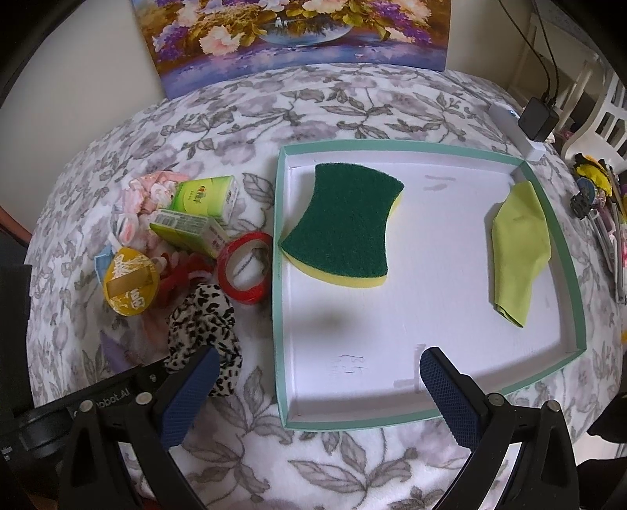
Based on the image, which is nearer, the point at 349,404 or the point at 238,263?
the point at 349,404

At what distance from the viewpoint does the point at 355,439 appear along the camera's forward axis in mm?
145

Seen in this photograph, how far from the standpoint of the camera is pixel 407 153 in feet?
0.684

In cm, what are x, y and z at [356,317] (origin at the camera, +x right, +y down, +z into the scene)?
(2.9, 3.0, 17.4)

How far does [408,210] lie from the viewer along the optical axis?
20.0 cm

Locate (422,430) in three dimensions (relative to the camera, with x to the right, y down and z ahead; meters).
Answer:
(0.079, 0.116, 0.142)

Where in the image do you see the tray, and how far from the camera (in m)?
(279, 275), 0.166 m

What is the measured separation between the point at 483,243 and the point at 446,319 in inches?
3.38

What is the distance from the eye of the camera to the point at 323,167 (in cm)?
18.7

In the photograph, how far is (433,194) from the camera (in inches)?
8.05

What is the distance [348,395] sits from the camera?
15.6 centimetres

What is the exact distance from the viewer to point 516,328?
157mm

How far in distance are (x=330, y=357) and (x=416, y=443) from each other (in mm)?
98

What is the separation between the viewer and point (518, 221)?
172 mm

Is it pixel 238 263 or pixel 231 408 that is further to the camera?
pixel 238 263

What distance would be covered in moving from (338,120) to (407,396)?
0.984ft

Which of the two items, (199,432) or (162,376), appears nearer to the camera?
(162,376)

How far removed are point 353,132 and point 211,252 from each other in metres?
0.205
